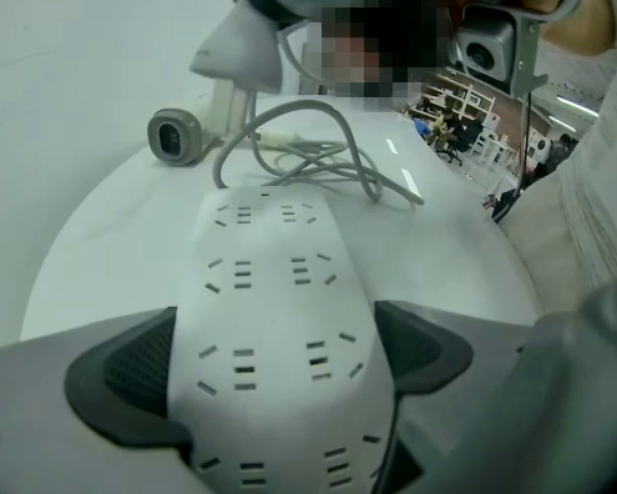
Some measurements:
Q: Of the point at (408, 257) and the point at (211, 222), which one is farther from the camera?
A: the point at (408, 257)
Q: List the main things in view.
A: A white power strip, a grey cable, a white table, dark gripper jaws, a small camera on a bracket, and a room with shelves and chairs in the background.
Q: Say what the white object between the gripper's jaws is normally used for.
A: Supplying power to several electrical devices.
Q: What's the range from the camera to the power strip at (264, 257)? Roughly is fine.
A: 0.10 meters
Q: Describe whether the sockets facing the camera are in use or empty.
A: The sockets facing the camera are empty, with nothing plugged in.
